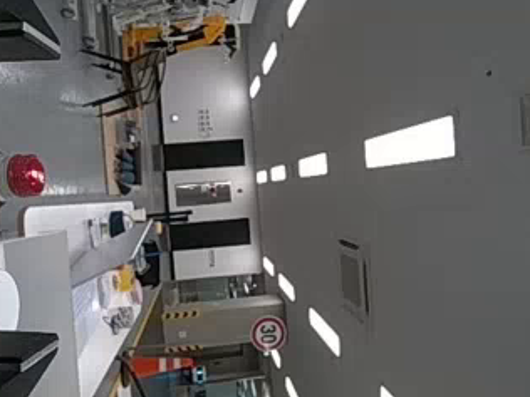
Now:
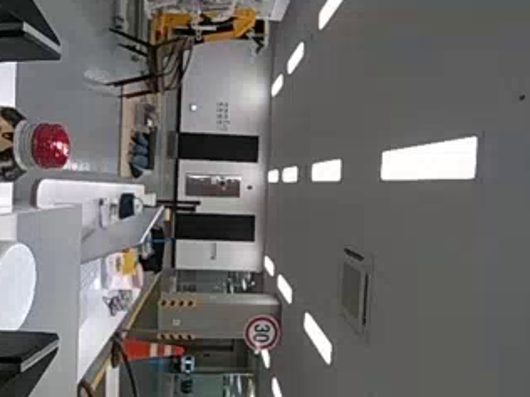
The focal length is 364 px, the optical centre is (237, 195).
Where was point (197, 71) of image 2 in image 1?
[173, 82]
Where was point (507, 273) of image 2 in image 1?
[496, 245]
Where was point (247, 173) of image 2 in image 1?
[235, 177]
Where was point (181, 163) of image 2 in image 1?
[169, 174]
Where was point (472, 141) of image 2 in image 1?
[448, 121]
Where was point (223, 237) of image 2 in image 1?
[220, 243]
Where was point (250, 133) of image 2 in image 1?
[234, 137]
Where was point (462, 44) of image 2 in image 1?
[426, 28]
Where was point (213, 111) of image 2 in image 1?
[195, 119]
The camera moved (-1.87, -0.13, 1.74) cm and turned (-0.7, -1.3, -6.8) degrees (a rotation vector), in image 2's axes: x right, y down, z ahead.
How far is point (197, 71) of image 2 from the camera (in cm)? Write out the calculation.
Match in image 1: (173, 82)
Lens distortion: small
Corrected for the turn = (173, 82) rotated by (0.7, 1.3, 6.8) degrees = (195, 71)
Parallax in x = 195 - 197 = -2 px, too small to triangulate
Depth ≈ 756.3 cm
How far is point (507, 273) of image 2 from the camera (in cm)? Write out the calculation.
Match in image 1: (496, 245)
Lens distortion: small
Corrected for the turn = (496, 245) rotated by (0.7, 1.3, 6.8) degrees = (500, 272)
Parallax in x = 500 - 507 = -7 px, too small to triangulate
Depth ≈ 182.5 cm
